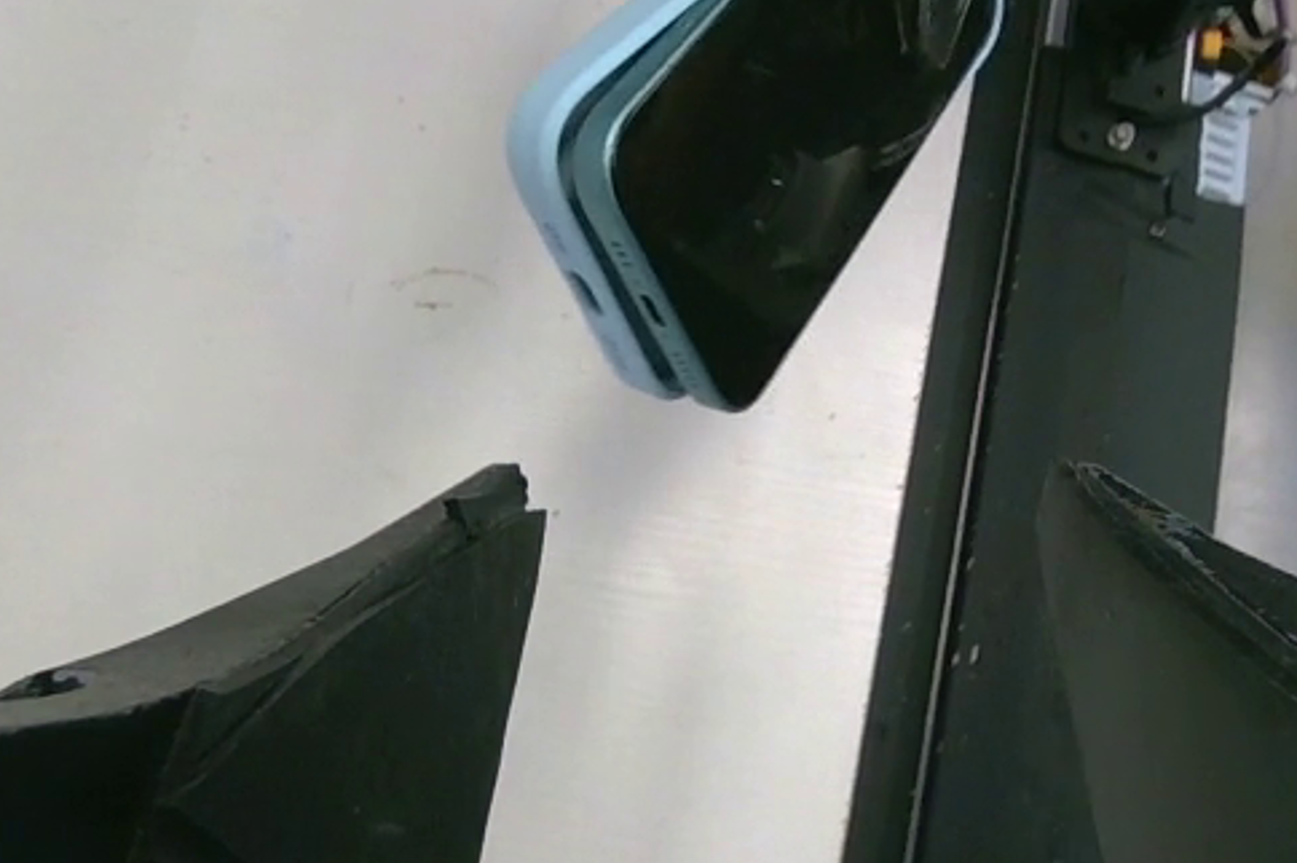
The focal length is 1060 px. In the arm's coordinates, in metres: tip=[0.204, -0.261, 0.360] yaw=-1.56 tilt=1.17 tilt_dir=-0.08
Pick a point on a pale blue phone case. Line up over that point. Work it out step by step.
Pale blue phone case: at (561, 95)
Where the gripper would land: (653, 610)
Error right in the picture ≈ -0.037 m
Error up in the picture ≈ 0.069 m
Picture right, in the arm's axes = (cos(yaw), sin(yaw)) = (cos(-1.56), sin(-1.56)) = (0.011, -1.000)
Picture up, in the arm's axes = (-sin(yaw), cos(yaw)) = (1.000, 0.011)
Move = error right × picture right + error up × picture up = -0.037 × (0.011, -1.000) + 0.069 × (1.000, 0.011) = (0.069, 0.038) m
Target = tip + move = (0.204, -0.261) + (0.069, 0.038) = (0.273, -0.223) m
Length of the move = √(0.069² + 0.038²) = 0.079 m
Lined up already (within 0.02 m)? 0.079 ≥ 0.02, so no
